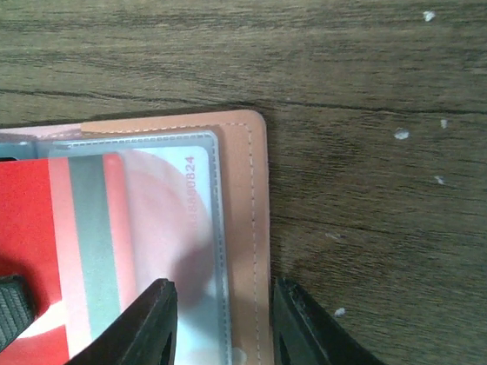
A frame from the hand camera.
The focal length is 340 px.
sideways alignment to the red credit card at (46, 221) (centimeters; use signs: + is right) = -5.6
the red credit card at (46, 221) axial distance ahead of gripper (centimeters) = 1.7
